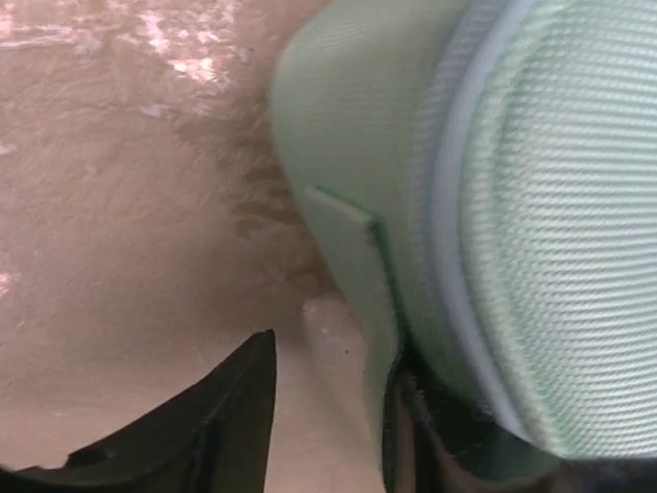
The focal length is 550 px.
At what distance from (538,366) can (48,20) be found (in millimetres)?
132

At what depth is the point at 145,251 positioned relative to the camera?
152 mm

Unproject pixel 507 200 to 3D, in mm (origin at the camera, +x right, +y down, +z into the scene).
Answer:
(29, -7, 87)

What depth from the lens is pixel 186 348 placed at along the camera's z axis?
0.534 ft

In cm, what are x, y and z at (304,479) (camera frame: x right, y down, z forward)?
(-0.8, 8.1, 18.9)

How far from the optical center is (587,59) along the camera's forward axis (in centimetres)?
8.6

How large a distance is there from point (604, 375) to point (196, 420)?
7.3cm

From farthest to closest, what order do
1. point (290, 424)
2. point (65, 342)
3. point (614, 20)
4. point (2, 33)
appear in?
point (290, 424) > point (65, 342) > point (2, 33) > point (614, 20)

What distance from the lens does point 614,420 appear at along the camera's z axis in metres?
0.10

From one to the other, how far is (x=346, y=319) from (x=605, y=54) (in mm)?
114

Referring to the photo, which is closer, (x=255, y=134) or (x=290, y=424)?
(x=255, y=134)

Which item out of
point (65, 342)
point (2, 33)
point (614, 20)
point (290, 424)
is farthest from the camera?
point (290, 424)

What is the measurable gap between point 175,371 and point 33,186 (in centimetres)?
6.3

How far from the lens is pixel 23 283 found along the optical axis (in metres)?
0.14

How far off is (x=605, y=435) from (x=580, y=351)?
2.0cm

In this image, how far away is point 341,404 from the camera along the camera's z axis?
186 millimetres

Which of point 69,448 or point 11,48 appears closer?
point 11,48

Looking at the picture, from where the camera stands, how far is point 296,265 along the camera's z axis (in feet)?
0.55

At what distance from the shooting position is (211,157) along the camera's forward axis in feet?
0.50

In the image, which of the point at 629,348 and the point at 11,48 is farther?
the point at 11,48

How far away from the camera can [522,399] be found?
0.311 feet

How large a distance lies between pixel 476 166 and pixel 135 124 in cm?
9.5

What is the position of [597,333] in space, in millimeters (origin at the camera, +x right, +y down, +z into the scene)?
(49, 16, 97)
